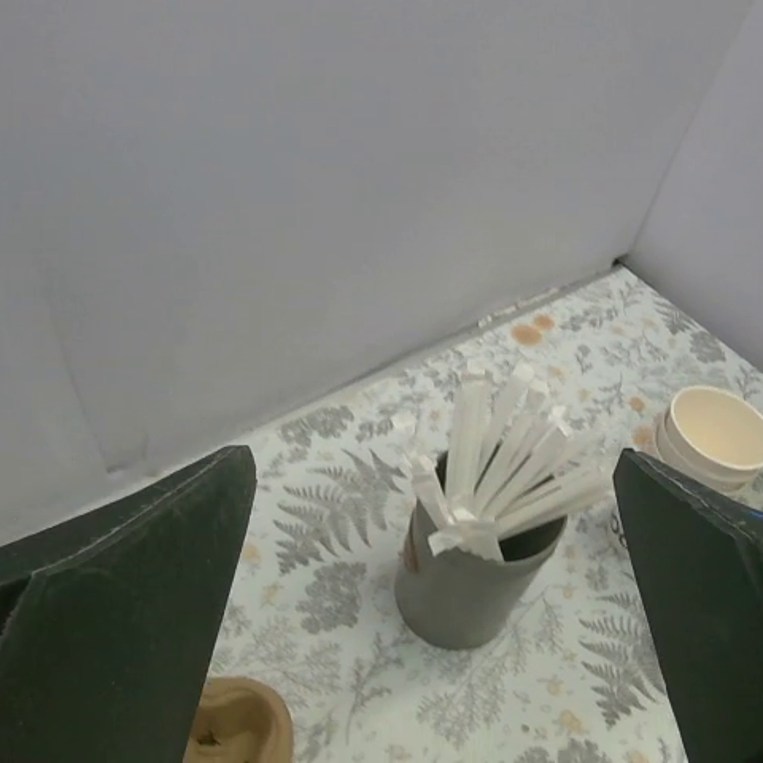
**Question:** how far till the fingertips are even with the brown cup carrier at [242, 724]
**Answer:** 0.3 inches

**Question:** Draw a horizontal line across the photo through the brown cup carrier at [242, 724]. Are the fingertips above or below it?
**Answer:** above

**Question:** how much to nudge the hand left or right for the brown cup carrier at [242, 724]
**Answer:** left 5.2 inches

